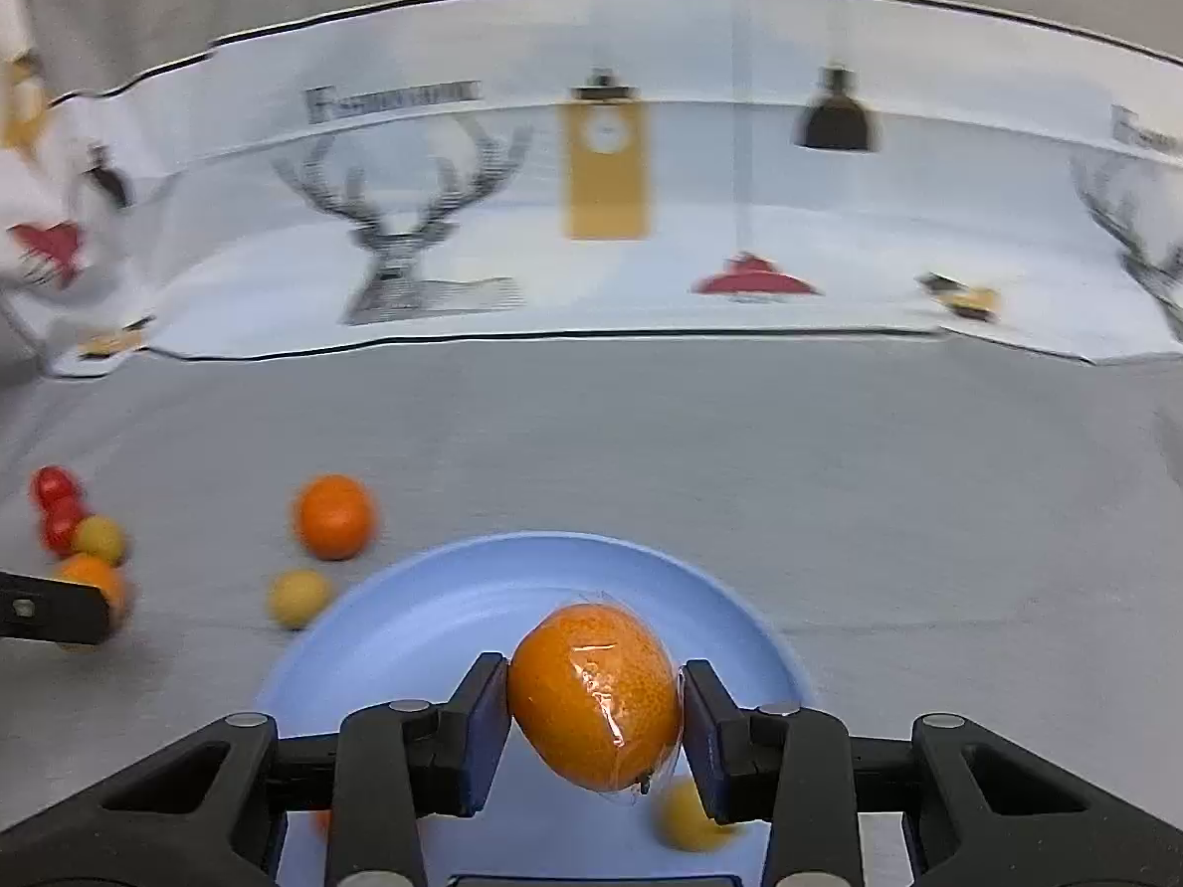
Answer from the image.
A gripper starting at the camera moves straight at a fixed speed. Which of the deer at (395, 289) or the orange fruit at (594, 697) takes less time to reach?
The orange fruit
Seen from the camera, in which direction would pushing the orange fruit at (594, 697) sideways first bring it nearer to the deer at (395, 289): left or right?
Left
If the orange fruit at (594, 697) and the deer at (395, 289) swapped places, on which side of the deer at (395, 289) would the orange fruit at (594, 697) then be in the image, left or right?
Left
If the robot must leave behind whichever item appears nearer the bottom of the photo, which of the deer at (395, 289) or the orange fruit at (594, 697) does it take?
The deer
